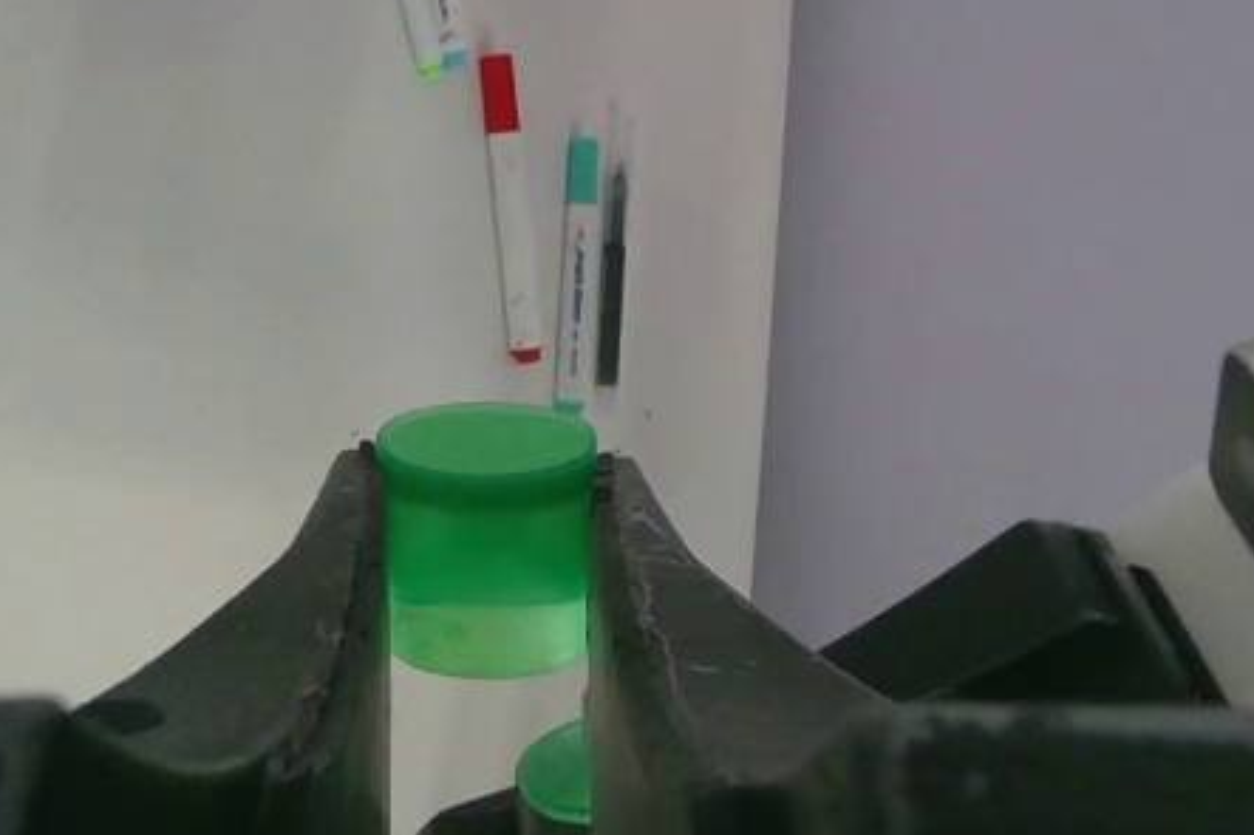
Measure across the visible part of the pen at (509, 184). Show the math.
Physical size ≈ 12.3 cm
Endpoints: (496, 54), (527, 363)
Size in pixels = √((527 − 496)² + (363 − 54)²) = 311 px
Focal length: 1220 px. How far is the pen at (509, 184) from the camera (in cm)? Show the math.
Distance = focal length × physical size ÷ size in pixels = 1220 × 12.3 ÷ 311 = 48.3 cm
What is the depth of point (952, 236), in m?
0.775
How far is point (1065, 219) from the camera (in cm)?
74.4
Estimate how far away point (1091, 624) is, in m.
0.195
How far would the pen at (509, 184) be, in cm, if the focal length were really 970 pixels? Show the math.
Distance = focal length × physical size ÷ size in pixels = 970 × 12.3 ÷ 311 = 38.4 cm
